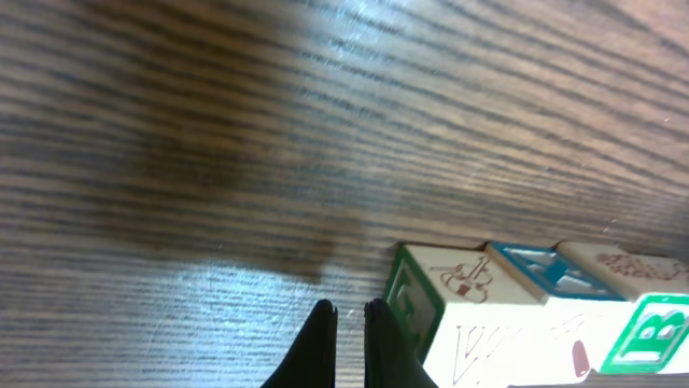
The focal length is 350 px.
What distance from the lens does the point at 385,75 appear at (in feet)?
0.29

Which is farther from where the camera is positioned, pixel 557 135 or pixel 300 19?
pixel 557 135

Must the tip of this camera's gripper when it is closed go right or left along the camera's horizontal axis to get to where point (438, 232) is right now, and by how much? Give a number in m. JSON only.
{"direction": "right", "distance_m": 0.030}

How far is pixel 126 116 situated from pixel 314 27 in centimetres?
4.7

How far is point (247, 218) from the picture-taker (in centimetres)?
9.3

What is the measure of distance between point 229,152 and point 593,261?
0.383 feet

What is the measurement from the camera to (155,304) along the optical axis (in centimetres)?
9.6

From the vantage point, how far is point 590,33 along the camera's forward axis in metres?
0.10

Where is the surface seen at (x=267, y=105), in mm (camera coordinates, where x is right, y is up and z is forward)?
(-19, 21, 83)

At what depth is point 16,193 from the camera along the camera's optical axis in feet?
0.26

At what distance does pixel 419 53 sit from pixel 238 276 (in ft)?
0.25

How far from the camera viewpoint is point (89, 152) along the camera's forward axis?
7.8 cm

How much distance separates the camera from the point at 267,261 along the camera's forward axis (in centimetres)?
9.9

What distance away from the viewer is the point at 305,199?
9.5 centimetres

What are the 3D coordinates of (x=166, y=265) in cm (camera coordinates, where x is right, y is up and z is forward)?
(-4.8, -1.9, 9.3)

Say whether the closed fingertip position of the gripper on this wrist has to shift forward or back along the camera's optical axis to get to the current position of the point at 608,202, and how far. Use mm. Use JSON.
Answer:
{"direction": "forward", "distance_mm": 27}

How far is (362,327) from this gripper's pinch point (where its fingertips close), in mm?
26

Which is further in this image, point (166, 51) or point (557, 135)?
point (557, 135)

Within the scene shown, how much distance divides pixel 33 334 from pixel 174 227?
4.8 centimetres

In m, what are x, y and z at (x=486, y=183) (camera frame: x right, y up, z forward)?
(0.043, 0.003, 0.107)

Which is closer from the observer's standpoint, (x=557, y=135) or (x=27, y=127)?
(x=27, y=127)

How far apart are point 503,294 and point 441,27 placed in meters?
0.07

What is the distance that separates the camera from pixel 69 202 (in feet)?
0.27

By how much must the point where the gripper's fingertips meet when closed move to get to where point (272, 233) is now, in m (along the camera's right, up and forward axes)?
(-0.019, 0.023, 0.001)

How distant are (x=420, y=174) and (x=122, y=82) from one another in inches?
3.00
